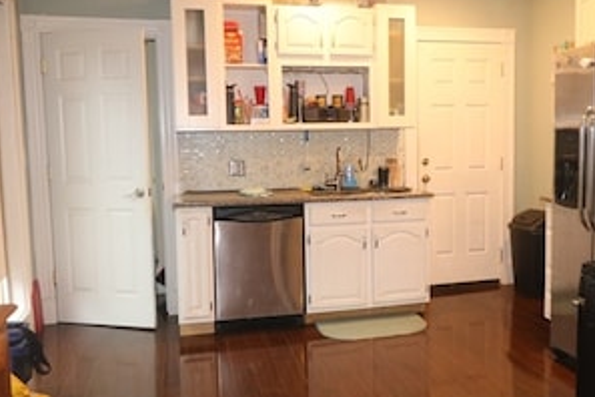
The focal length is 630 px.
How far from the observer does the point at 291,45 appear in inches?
179

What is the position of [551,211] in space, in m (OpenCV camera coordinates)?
(1.53, 0.08, 3.68)

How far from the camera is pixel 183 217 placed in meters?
4.27

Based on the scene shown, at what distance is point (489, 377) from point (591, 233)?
37.7 inches

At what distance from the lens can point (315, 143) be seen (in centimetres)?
504

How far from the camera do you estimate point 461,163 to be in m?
5.32

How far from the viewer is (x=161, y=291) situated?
5.10 m

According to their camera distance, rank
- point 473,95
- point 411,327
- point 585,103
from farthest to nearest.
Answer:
point 473,95, point 411,327, point 585,103

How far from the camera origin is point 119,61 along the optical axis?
4.55 metres

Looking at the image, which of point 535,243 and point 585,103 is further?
point 535,243

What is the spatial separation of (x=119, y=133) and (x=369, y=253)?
1940mm

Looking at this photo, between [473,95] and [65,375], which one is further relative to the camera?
[473,95]

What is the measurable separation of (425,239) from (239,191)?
4.71 feet

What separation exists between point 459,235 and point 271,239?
1.87m

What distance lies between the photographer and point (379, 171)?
16.6 feet

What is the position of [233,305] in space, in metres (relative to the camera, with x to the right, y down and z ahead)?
(-0.42, 0.73, 4.36)

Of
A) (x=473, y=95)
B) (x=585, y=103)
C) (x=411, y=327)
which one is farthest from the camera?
(x=473, y=95)

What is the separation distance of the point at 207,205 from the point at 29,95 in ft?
4.79

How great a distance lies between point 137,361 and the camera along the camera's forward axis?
3912 millimetres

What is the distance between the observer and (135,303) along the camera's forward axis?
462 centimetres

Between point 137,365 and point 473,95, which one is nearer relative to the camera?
point 137,365

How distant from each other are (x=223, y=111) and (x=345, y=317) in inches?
67.0

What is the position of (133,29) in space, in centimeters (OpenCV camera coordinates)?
(-112, -117, 454)
